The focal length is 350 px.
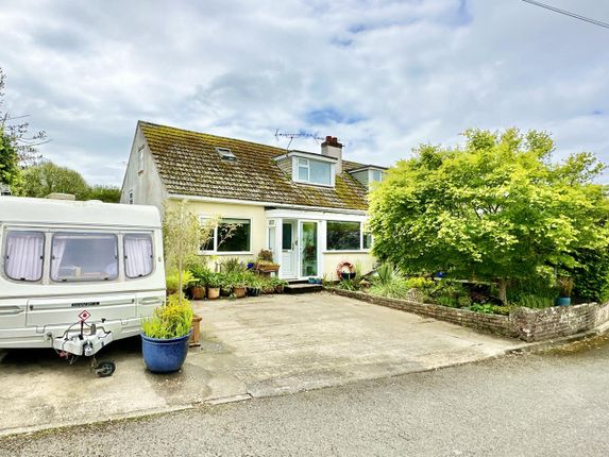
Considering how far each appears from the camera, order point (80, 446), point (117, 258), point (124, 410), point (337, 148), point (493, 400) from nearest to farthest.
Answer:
point (80, 446), point (124, 410), point (493, 400), point (117, 258), point (337, 148)

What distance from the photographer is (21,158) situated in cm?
1173

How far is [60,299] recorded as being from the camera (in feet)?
17.0

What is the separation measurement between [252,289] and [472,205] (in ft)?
24.4

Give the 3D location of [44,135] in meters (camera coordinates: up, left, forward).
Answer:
(3.18, 8.90, 11.60)

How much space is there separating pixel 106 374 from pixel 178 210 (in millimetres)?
3847

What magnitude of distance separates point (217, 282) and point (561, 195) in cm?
976

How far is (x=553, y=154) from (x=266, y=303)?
1037cm

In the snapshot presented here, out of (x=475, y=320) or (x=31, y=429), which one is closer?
(x=31, y=429)

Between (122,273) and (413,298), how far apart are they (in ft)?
28.5

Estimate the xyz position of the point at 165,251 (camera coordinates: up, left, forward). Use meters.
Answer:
(-0.61, 3.70, 9.14)

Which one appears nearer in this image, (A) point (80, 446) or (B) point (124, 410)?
(A) point (80, 446)

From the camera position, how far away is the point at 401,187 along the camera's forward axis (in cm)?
1007

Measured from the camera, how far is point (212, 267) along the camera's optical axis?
41.7 feet

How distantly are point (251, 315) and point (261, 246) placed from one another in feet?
16.9

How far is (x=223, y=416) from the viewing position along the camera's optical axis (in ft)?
13.2

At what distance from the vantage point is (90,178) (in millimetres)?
28198

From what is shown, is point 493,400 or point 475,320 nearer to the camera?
point 493,400

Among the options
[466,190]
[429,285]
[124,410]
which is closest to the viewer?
[124,410]

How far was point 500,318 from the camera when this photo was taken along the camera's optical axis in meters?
8.32

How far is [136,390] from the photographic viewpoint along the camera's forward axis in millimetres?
4592

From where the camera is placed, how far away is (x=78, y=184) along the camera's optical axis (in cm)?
2528

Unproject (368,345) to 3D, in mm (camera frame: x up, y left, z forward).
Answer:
(-2359, -1273, 7089)
